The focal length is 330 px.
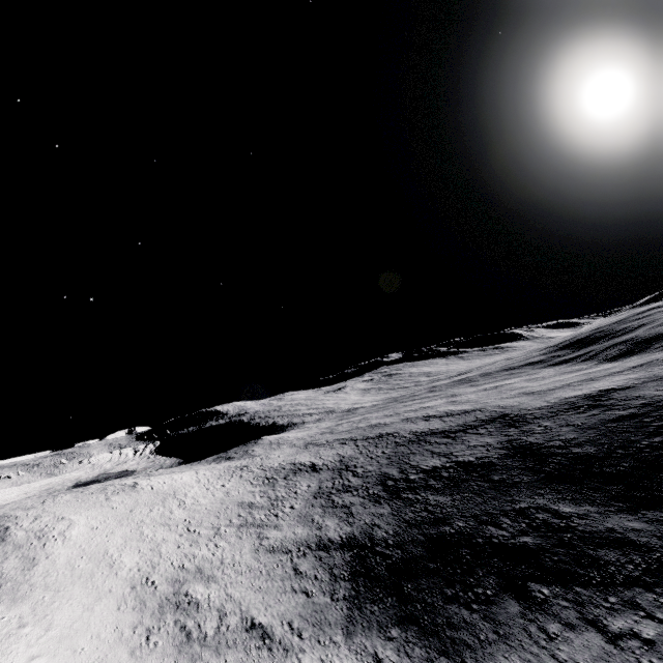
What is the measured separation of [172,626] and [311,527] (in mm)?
20181

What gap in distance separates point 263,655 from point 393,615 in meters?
12.0

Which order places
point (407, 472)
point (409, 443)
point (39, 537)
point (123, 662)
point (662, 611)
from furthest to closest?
1. point (409, 443)
2. point (407, 472)
3. point (39, 537)
4. point (123, 662)
5. point (662, 611)

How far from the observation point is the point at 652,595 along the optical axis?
76.8 ft

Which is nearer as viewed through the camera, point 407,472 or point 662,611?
point 662,611

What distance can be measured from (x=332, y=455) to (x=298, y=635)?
4758 cm

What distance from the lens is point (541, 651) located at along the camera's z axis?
22.7 metres

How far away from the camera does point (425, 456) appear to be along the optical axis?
208ft

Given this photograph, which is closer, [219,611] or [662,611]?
[662,611]

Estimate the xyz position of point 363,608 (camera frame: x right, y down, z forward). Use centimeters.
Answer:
(312, 2735, 3272)

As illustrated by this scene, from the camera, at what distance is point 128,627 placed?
3216cm

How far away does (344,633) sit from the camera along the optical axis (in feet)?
100

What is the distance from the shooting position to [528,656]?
22.7m

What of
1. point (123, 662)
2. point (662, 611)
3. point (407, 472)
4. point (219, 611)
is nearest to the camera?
point (662, 611)

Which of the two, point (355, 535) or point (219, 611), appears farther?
point (355, 535)

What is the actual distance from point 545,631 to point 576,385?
69439mm

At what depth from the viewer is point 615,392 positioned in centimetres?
6200

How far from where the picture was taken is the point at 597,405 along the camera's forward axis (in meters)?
58.6

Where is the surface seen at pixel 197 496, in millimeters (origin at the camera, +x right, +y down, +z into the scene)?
(-25053, 30856, 61906)

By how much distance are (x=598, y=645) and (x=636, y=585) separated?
20.7 feet

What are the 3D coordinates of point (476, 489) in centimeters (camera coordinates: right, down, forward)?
(2013, 2201, 4619)

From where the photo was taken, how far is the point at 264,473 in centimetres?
7362

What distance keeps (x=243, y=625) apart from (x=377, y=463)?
3830cm
